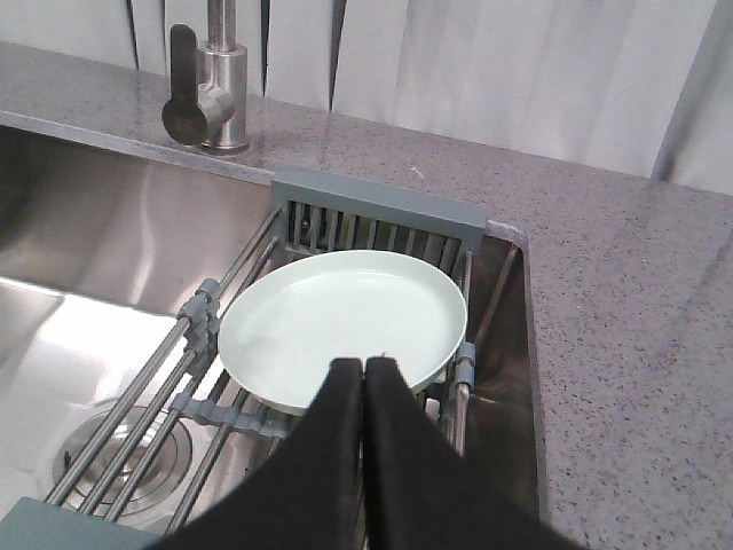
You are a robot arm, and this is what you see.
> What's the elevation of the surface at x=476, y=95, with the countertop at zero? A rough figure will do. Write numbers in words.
Two inches.
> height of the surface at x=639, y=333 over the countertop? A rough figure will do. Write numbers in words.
Zero inches.
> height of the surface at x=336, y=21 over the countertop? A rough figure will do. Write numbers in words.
Four inches.
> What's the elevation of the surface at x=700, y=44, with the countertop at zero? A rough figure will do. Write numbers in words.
Six inches.
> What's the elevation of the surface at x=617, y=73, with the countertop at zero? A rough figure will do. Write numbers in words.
Four inches.
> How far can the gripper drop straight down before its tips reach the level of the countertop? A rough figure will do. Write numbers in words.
Six inches.
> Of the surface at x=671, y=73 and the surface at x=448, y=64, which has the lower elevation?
The surface at x=448, y=64.
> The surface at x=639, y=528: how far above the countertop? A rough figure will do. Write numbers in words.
Zero inches.
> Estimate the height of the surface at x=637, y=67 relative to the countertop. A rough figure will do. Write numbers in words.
Four inches.
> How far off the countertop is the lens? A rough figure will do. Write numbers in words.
Nine inches.
